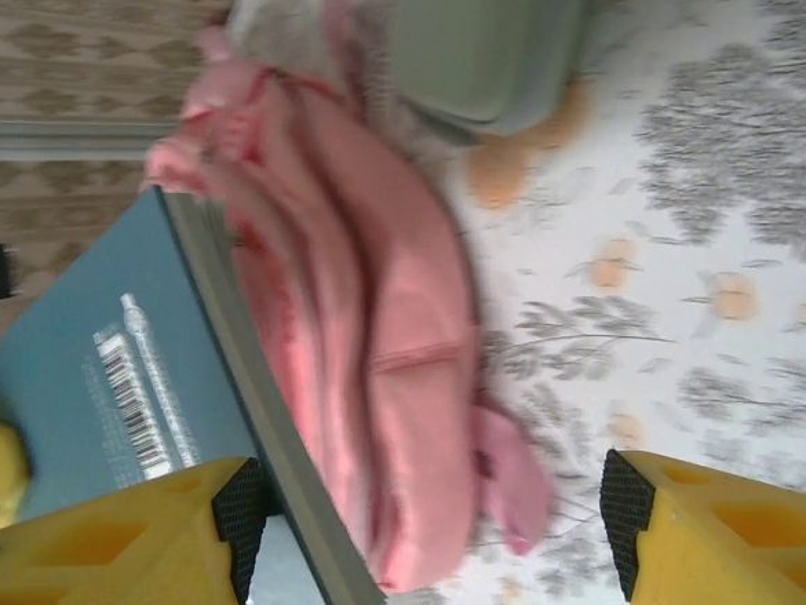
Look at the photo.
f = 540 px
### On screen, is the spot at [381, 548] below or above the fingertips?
below

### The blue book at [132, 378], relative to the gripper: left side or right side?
left

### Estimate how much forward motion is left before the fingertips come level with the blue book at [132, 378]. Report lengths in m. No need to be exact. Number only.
0.02

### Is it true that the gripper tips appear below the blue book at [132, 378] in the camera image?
yes

